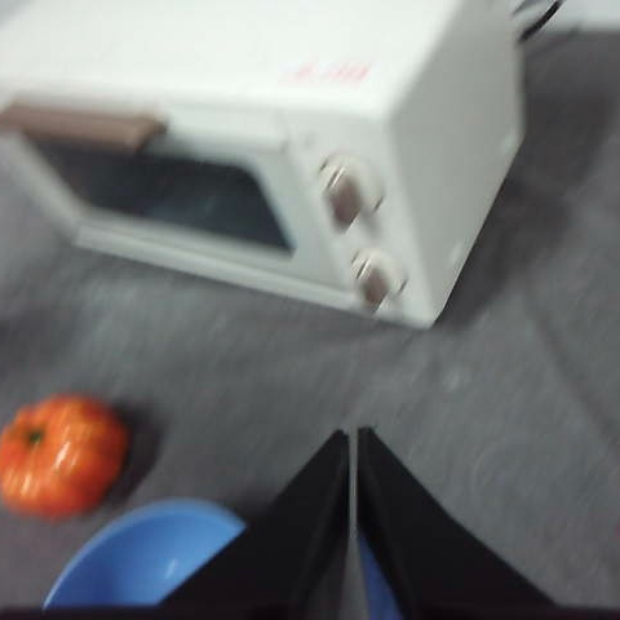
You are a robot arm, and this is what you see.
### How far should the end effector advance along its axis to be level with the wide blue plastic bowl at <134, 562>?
Roughly 16.6 centimeters.

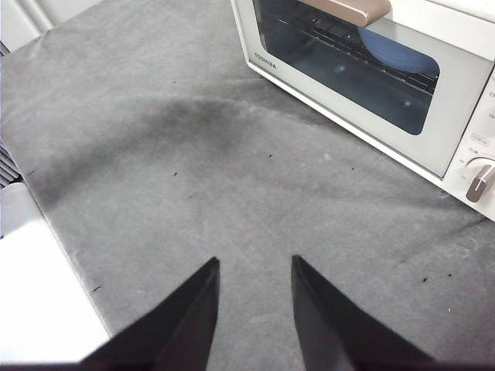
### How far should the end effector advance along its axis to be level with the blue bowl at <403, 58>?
Roughly 19.3 centimeters.

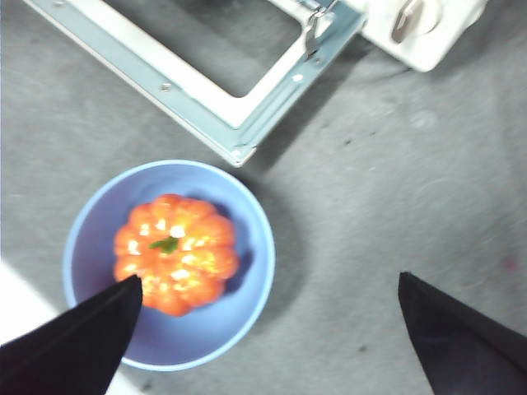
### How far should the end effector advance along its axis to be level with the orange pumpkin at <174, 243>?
Roughly 10.8 centimeters.

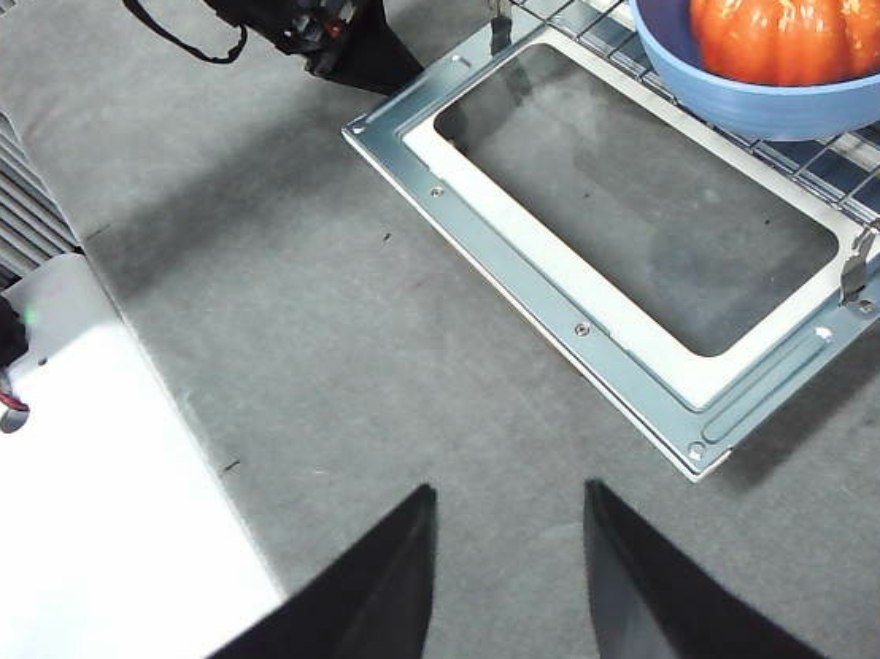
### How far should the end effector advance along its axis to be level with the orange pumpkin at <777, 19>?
Roughly 19.1 centimeters.

